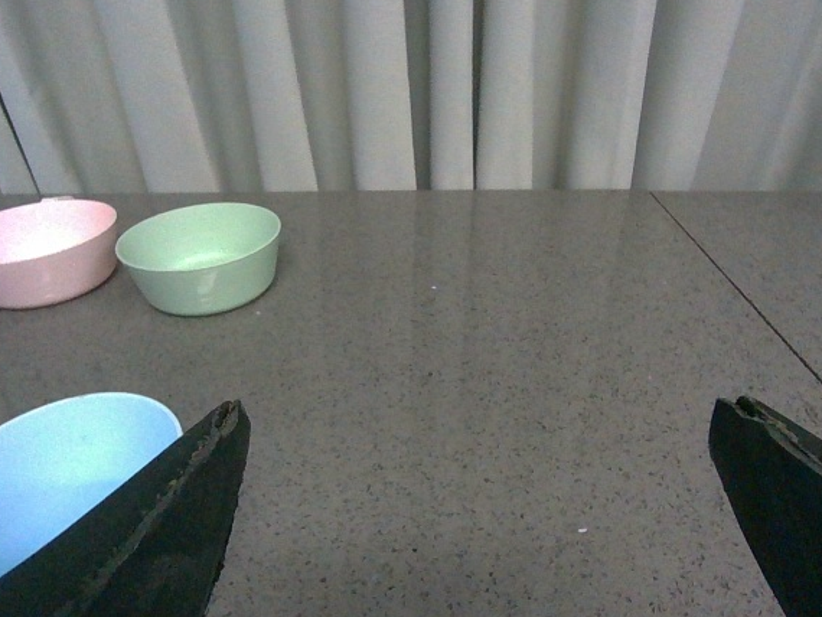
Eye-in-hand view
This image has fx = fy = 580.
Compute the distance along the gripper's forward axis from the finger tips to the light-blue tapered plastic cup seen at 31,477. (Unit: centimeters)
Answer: 7.2
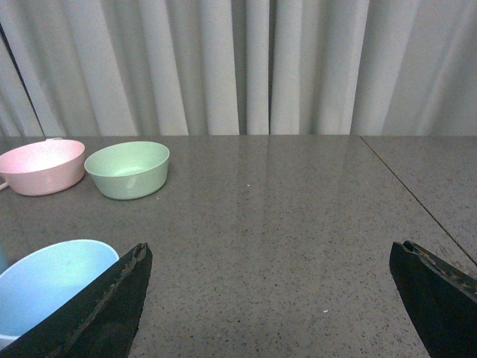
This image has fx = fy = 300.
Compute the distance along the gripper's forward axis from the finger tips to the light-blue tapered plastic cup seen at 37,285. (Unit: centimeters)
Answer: 7.0
